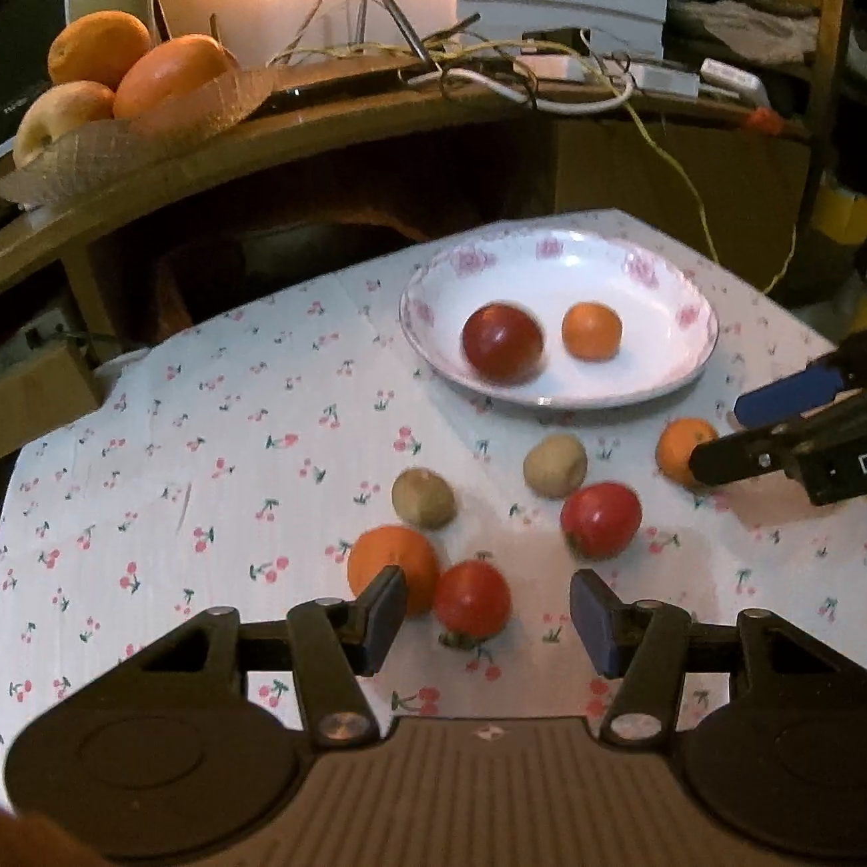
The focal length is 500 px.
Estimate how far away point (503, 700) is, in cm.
16.4
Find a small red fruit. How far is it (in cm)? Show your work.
Pixel: (601, 516)
Edge pixels: (591, 485), (613, 556)
Size in the image = √((613 − 591)² + (556 − 485)²) = 74 px
Real size ≈ 3.0 cm
Distance from the camera = focal length × real size / size in the image = 500 × 3.0 / 74 = 20.3 cm
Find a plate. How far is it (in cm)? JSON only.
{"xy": [542, 272], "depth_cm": 32.6}
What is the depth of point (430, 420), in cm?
25.5
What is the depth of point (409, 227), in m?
0.40
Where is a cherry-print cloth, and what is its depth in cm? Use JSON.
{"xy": [231, 471], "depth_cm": 23.3}
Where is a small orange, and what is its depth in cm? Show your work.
Pixel: (590, 326)
Edge pixels: (592, 302), (592, 361)
Size in the image = 361 − 302 = 59 px
Real size ≈ 3.3 cm
Distance from the camera = focal length × real size / size in the image = 500 × 3.3 / 59 = 28.0 cm
